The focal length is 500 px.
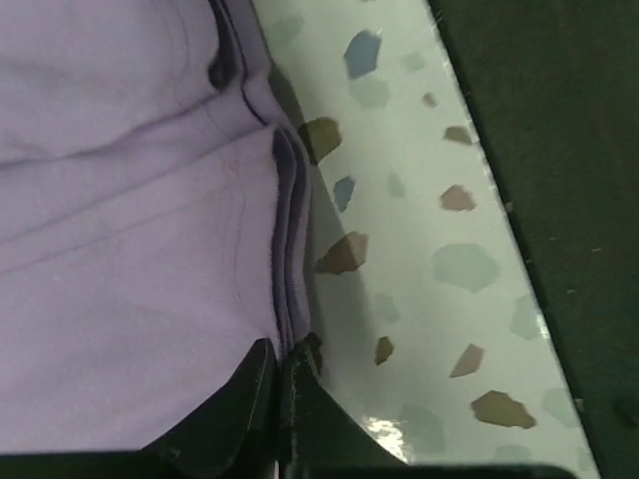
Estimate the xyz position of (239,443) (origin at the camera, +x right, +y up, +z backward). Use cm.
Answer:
(-1.2, -3.1, -7.4)

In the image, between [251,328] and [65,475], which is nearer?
[65,475]

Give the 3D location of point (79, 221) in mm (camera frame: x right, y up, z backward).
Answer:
(-90, 7, -187)

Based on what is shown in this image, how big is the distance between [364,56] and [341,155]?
0.034 metres

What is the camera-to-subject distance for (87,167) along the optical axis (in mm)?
186

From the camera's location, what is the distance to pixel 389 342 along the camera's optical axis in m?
0.173

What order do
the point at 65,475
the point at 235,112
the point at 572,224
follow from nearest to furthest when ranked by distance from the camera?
the point at 65,475
the point at 572,224
the point at 235,112

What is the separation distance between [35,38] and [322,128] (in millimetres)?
115

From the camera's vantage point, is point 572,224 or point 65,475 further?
point 572,224

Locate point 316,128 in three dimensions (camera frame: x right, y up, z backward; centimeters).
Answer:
(-0.1, 3.8, -17.7)

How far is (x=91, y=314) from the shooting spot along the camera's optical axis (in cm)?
19.0

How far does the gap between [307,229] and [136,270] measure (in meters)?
0.066

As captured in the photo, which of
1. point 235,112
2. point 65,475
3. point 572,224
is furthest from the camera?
point 235,112

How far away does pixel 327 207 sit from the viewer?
0.579ft

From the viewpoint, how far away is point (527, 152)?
159 millimetres

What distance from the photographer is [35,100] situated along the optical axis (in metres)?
0.188

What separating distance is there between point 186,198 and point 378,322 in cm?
8.0

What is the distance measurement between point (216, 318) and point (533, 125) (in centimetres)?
12.3

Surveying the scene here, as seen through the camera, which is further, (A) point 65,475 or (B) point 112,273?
(B) point 112,273

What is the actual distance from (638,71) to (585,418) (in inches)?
4.21

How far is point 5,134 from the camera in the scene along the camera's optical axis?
0.191m

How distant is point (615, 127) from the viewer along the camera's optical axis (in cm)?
15.2

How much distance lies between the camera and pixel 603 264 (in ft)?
0.507
